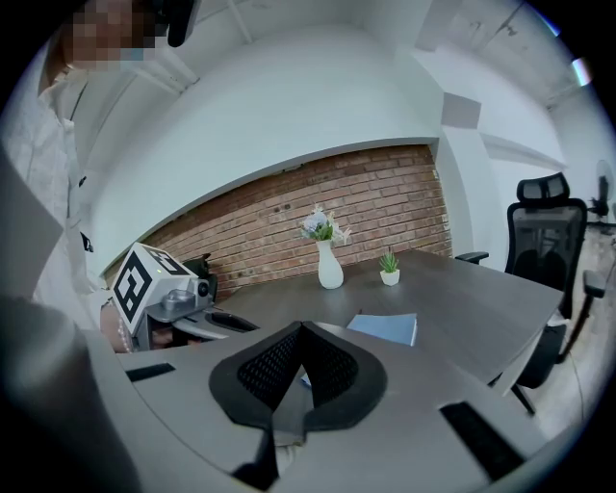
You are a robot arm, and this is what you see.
**Which one is deeper in the image, the book near column 385, row 327 or pixel column 403, row 182?**
My answer is pixel column 403, row 182.

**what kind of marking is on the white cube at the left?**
it has black and white square marker patterns on its faces.

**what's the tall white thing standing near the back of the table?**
it's a white vase with flowers in it.

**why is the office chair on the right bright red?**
it isn't red, it's black.

